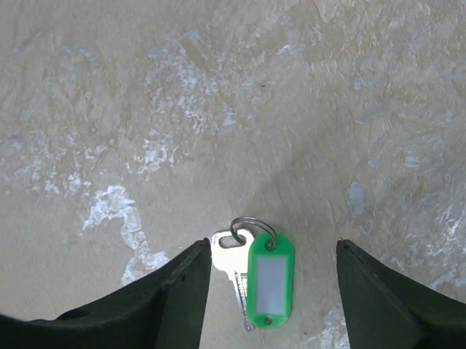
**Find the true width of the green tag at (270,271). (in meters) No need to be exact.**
0.02 meters

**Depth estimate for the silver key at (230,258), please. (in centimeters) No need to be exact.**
18 centimeters

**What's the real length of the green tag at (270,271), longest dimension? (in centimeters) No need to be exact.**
5 centimeters

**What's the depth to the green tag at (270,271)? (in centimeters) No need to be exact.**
17 centimeters

